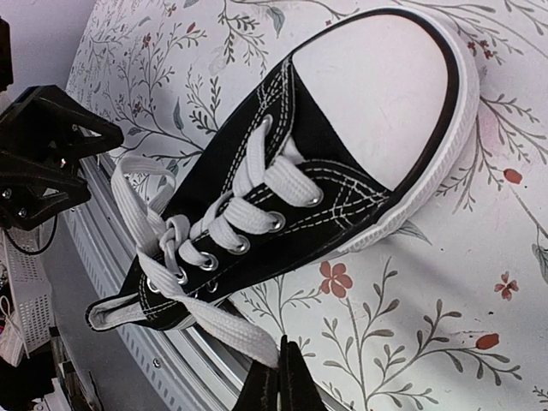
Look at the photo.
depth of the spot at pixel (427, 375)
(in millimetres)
The z-distance from the camera to the spot at pixel (427, 375) is 108 mm.
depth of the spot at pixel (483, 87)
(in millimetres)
The z-distance from the camera to the spot at pixel (483, 87) is 95 mm.
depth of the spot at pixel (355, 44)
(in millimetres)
The z-distance from the camera to the spot at pixel (355, 44) is 88 mm.
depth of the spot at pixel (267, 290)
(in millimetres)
The z-distance from the camera to the spot at pixel (267, 290) is 162 mm.
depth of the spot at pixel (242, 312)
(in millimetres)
The z-distance from the camera to the spot at pixel (242, 312) is 173 mm.
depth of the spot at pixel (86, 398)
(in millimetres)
The z-distance from the camera to the spot at pixel (86, 398) is 480 mm.
